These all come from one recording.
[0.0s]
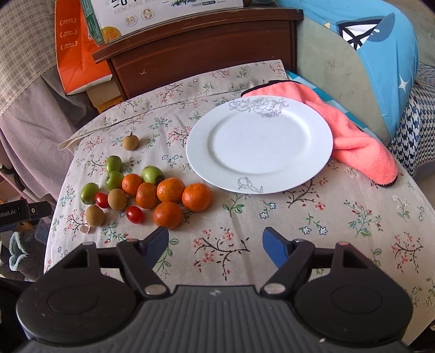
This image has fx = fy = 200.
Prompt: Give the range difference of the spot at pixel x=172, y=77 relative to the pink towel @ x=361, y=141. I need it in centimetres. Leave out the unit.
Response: 21.5

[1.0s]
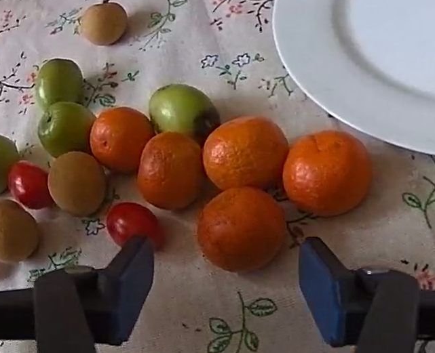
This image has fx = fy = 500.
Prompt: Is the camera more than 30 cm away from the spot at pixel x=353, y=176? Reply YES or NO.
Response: NO

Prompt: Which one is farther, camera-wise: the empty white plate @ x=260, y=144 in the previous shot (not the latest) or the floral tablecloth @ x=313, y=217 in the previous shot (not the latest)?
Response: empty white plate

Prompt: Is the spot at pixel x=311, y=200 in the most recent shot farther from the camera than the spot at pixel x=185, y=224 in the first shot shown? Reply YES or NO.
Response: NO

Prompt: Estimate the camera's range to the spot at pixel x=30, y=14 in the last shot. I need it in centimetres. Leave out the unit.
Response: 36.2

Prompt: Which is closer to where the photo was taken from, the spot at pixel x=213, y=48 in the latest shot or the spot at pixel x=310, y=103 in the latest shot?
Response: spot at pixel x=310, y=103 in the latest shot

